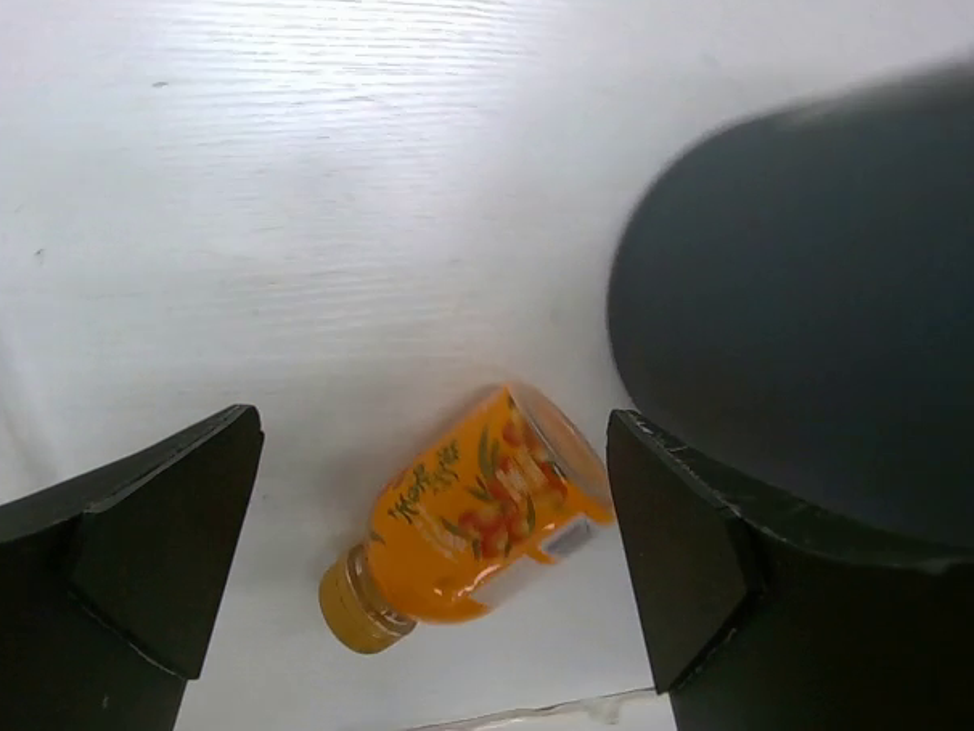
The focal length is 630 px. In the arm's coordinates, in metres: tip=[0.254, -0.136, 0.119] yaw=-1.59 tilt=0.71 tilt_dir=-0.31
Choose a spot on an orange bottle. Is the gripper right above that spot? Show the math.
Orange bottle: at (508, 494)
Going straight down, the gripper lands at: (375, 338)
Error right in the image ≈ 0.034 m
Error up in the image ≈ -0.040 m
Image right, in the arm's axes = (cos(yaw), sin(yaw)) = (cos(-1.59), sin(-1.59)) = (-0.019, -1.000)
Image up, in the arm's axes = (-sin(yaw), cos(yaw)) = (1.000, -0.019)
Move = error right · image right + error up · image up = 0.034 · (-0.019, -1.000) + (-0.040) · (1.000, -0.019) = (-0.041, -0.033) m
Goal = tip + move = (0.254, -0.136) + (-0.041, -0.033) = (0.213, -0.169) m
Distance to move = √((-0.041)² + (-0.033)²) = 0.053 m
Lined up (within 0.02 m)? 0.053 ≥ 0.02, so no
